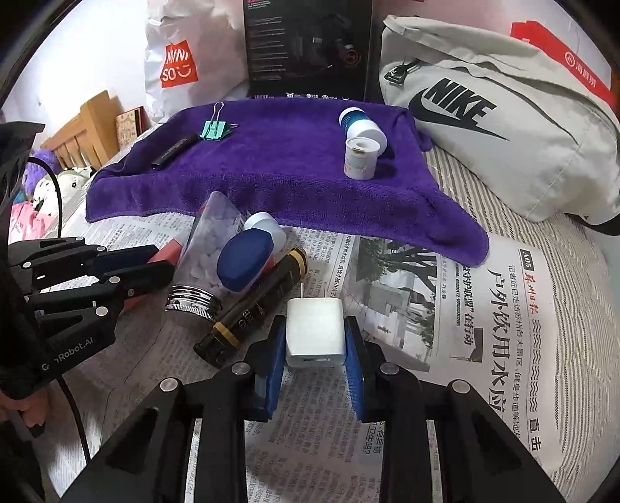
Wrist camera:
Prompt: Which object has the greater depth, the point at 413,368 or the point at 346,104?
Response: The point at 346,104.

Prompt: How much farther off is the point at 384,121 than the white charger plug at 315,333? Roughly is fine. Write numbers in words.
Response: Fifteen centimetres.

Prompt: What's the camera depth reading for the point at 495,121? Roughly is fine. Write numbers in words.
Response: Sixteen centimetres.

Prompt: Quick one: depth of the point at 305,363? Roughly is fine. Write numbers in words.
Response: Ten centimetres.

Prompt: For the point at 300,139 and the point at 433,334, whose distance to the camera is larger?
Response: The point at 300,139.

Prompt: distance from the point at 384,121 to the white charger plug at 315,333? Roughly is fine. Write numbers in words.
Response: Twenty-seven centimetres.

